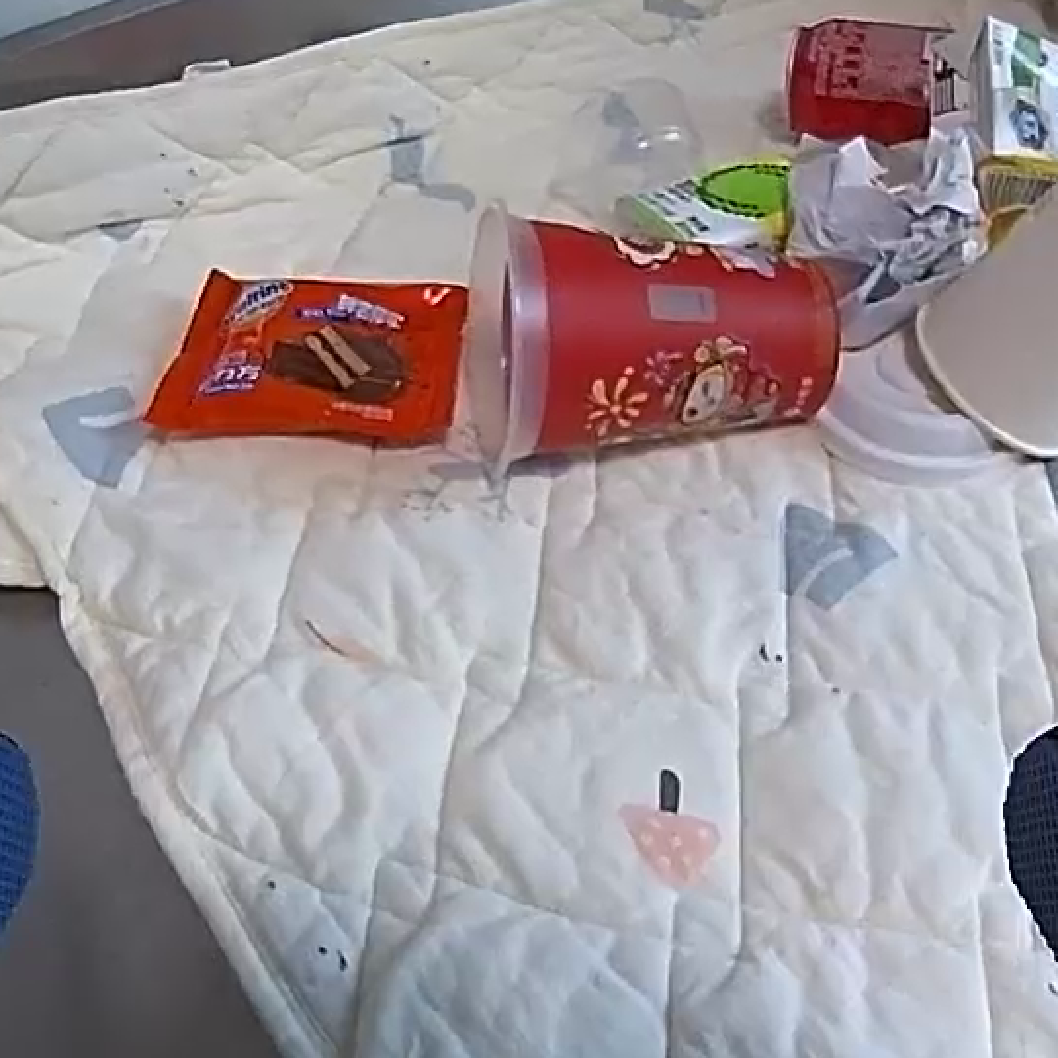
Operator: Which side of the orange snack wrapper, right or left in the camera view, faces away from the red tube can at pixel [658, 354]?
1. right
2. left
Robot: 2
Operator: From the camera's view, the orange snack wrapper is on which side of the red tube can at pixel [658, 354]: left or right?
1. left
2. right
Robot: 1
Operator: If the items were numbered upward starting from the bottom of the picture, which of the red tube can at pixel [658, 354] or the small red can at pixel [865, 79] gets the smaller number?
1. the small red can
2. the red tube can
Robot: 2
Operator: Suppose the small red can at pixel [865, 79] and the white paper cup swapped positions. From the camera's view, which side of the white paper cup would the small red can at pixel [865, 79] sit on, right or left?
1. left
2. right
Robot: 2
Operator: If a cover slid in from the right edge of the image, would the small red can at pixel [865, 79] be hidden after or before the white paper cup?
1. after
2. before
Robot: 1
